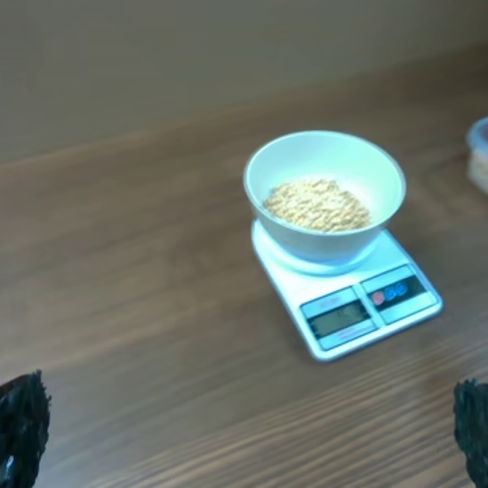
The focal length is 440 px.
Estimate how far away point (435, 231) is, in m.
0.55
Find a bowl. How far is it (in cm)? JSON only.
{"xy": [311, 155], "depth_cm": 53.3}
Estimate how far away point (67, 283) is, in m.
0.50
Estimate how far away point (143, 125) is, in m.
0.71
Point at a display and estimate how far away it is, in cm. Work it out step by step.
Position in the image: (330, 323)
Opposite edges: (311, 329), (363, 309)
Size in the image = √((363 − 311)² + (329 − 309)²) = 56 px
Physical size ≈ 5.9 cm
Depth = focal length × physical size ÷ size in the image = 440 × 5.9 ÷ 56 = 46.4 cm
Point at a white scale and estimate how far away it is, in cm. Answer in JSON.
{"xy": [359, 298], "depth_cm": 46.3}
